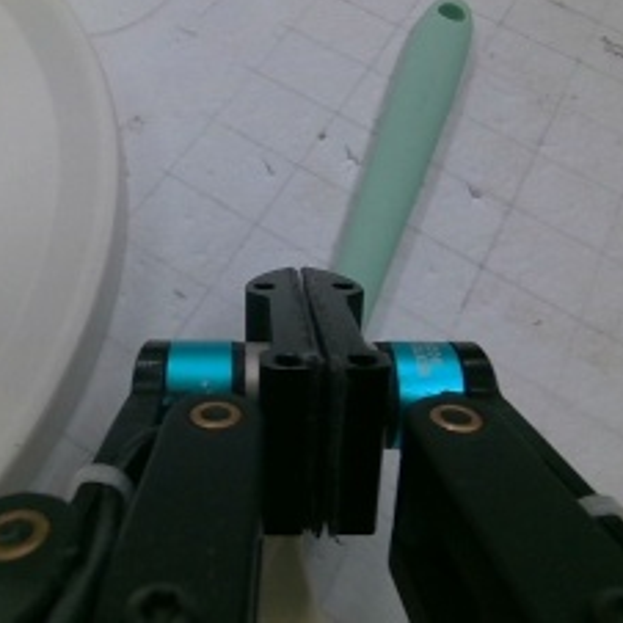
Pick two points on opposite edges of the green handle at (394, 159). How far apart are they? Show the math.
Real size ≈ 1.5 cm
Opposite edges: (368, 151), (428, 171)
Apparent size = sqrt((428 - 368)^2 + (171 - 151)^2) = 63 px
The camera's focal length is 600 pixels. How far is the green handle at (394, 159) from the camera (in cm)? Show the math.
Distance from the camera = focal length * real size / apparent size = 600 * 1.5 / 63 = 14.3 cm
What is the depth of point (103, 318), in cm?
11.5
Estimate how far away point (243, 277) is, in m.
0.12
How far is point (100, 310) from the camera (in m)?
0.11
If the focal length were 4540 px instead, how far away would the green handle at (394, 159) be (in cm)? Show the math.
Distance from the camera = focal length * real size / apparent size = 4540 * 1.5 / 63 = 108.1 cm
